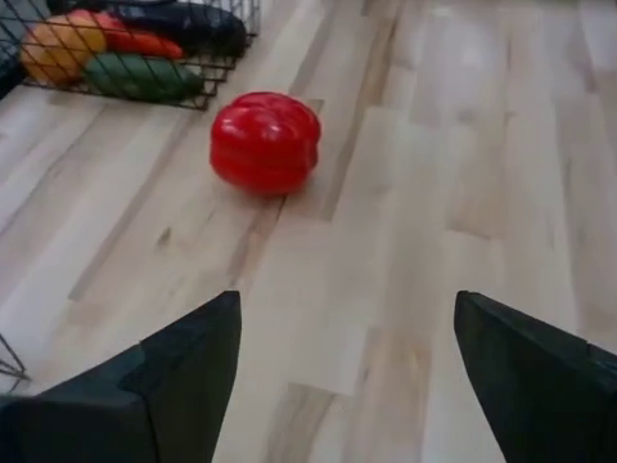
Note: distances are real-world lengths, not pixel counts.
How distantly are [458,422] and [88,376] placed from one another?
23.1cm

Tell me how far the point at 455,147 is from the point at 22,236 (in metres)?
0.382

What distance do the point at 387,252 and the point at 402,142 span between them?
12.6 centimetres

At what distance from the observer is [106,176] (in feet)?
1.256

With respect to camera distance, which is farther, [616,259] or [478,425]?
[616,259]

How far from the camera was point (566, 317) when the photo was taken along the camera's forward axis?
0.896 feet

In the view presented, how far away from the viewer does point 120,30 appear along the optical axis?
0.472 meters

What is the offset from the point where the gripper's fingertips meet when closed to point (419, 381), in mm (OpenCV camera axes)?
(58, 73, 146)

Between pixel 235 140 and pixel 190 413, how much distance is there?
25.9cm

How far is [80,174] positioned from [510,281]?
37.9 centimetres

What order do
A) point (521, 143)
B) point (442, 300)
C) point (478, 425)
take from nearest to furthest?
point (478, 425), point (442, 300), point (521, 143)

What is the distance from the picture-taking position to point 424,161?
36.9cm

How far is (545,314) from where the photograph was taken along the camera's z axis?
275 millimetres

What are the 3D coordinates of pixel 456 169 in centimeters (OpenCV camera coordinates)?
(12.9, -5.4, 36.1)

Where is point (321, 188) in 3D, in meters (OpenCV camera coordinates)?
(0.011, -0.037, 0.357)

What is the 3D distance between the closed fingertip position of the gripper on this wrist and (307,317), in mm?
181

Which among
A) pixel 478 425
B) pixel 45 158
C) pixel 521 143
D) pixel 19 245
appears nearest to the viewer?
pixel 478 425

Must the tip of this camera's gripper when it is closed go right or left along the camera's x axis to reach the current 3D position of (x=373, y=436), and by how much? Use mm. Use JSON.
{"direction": "right", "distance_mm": 26}

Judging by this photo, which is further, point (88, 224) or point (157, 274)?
point (88, 224)

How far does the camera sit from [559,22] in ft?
1.628

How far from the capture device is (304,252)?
1.044 feet

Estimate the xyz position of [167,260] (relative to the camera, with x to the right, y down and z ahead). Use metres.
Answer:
(-0.109, 0.022, 0.322)

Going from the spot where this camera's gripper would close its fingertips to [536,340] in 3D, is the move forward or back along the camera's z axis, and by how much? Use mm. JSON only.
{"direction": "back", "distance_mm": 35}

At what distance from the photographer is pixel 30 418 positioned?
0.039m

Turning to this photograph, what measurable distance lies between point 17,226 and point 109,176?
8.5cm

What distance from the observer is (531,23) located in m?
0.498

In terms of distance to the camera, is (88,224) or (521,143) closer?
(88,224)
